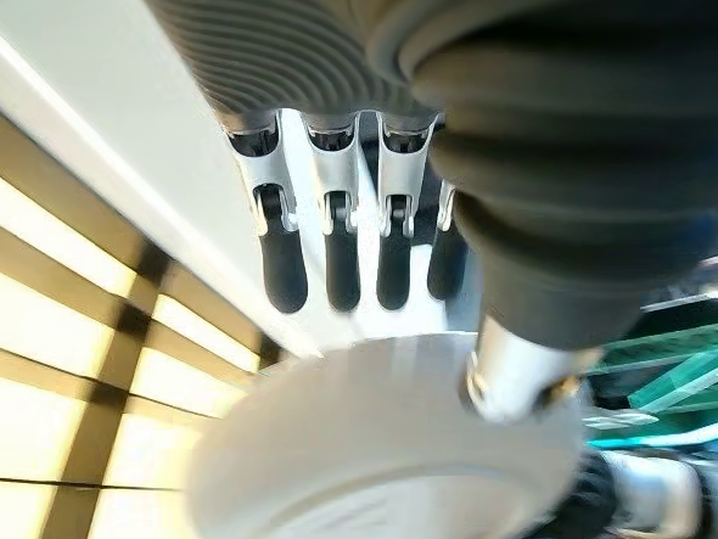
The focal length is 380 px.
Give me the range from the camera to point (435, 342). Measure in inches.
The camera sees point (435, 342) at a depth of 6.0 in.
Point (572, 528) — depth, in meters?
From the viewpoint of this photo, point (572, 528) is 0.189 m away.
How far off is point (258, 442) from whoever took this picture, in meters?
The estimated depth of point (258, 442) from the camera is 0.162 m.
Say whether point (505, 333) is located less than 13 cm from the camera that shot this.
Yep.
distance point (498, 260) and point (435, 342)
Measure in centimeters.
Measured in 3D, the distance from point (498, 260) to point (435, 342) is 8.2 cm.
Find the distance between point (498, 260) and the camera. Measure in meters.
In camera coordinates, point (498, 260) has a depth of 0.076 m.
